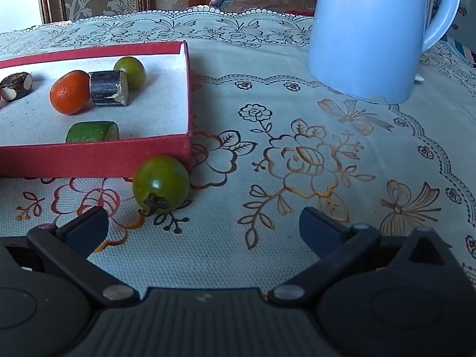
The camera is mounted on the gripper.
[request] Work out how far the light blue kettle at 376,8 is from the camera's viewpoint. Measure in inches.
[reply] 9.5 in
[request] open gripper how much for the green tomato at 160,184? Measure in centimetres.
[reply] 3.3 cm
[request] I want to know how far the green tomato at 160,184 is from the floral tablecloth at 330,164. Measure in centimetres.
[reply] 12.7 cm
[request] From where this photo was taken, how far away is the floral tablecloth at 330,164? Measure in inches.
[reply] 8.0 in
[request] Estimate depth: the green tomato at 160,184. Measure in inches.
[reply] 6.1 in
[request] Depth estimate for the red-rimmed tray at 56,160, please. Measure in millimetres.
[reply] 176 mm
